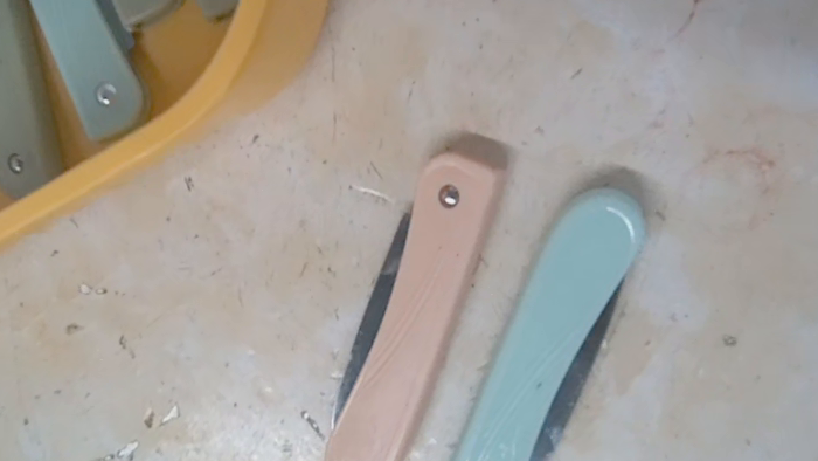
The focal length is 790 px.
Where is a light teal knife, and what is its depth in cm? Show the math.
Location: (536, 377)
Endpoints: (502, 340), (586, 377)
Size in the image = √((586 − 502)² + (377 − 340)²) = 92 px
Real size ≈ 2.4 cm
Depth = focal length × real size / size in the image = 790 × 2.4 / 92 = 20.6 cm
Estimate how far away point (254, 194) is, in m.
0.237
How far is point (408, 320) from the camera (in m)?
0.220
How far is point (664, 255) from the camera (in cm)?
20.7
